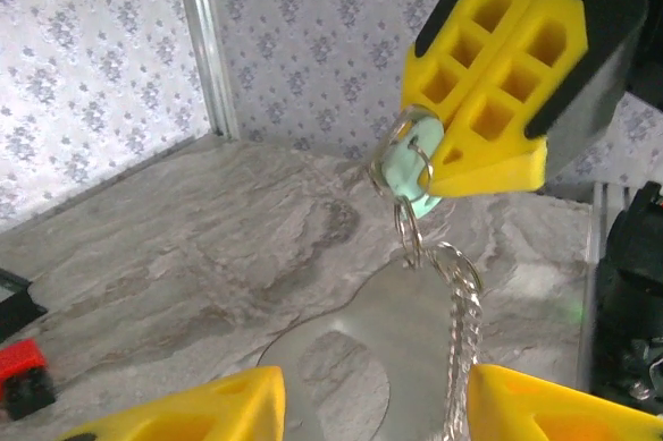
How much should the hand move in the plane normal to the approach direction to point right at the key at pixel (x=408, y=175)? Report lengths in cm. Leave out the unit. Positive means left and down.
-1.0, -2.9
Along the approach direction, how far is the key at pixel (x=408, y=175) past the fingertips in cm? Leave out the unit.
5.2
